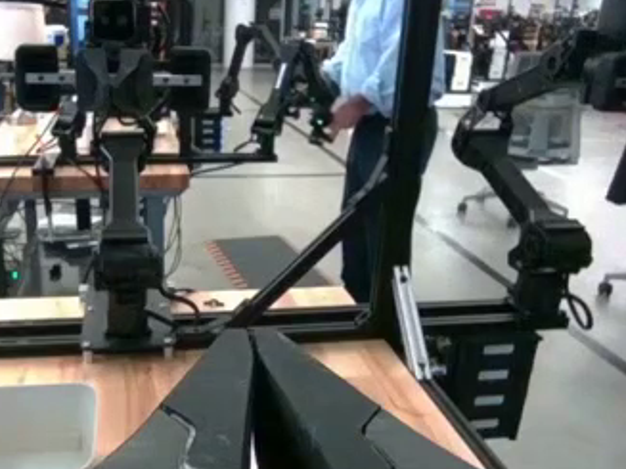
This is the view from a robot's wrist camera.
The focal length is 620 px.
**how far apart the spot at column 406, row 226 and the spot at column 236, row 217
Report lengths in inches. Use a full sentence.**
The distance separating the spot at column 406, row 226 and the spot at column 236, row 217 is roughly 115.3 inches.

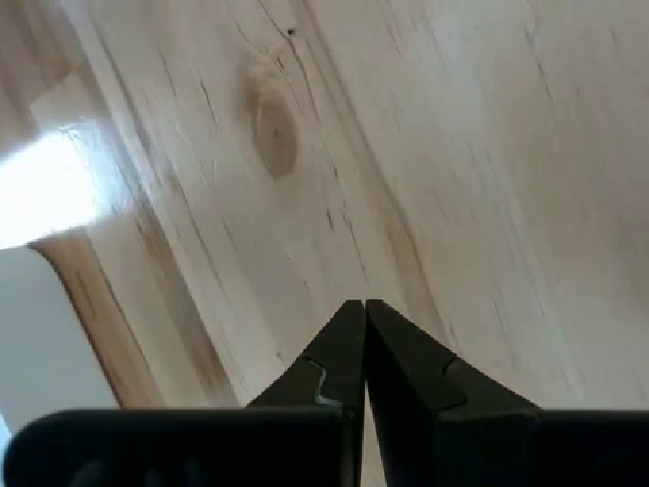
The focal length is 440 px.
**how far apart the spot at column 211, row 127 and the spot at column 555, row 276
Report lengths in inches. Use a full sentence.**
The distance separating the spot at column 211, row 127 and the spot at column 555, row 276 is roughly 5.0 inches.

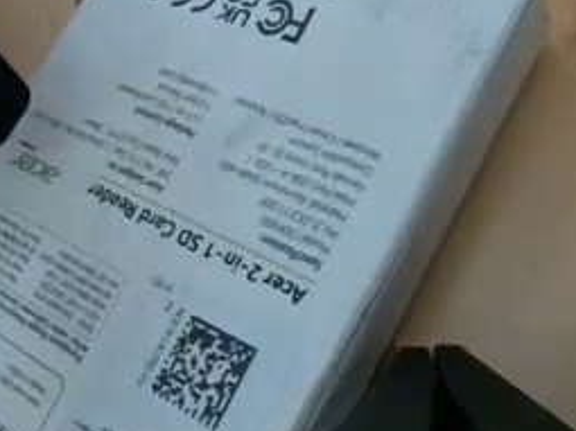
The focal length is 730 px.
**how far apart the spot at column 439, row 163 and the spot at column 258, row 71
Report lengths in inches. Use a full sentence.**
The distance separating the spot at column 439, row 163 and the spot at column 258, row 71 is roughly 1.7 inches.

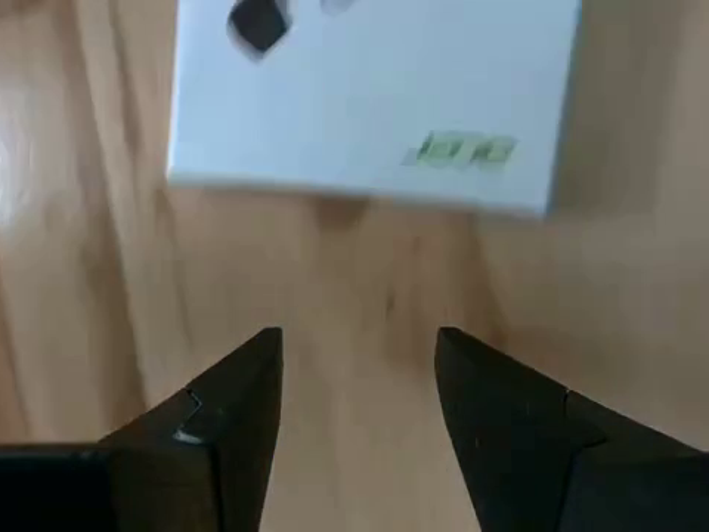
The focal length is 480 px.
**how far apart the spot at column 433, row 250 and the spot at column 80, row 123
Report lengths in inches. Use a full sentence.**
The distance separating the spot at column 433, row 250 and the spot at column 80, row 123 is roughly 4.1 inches.

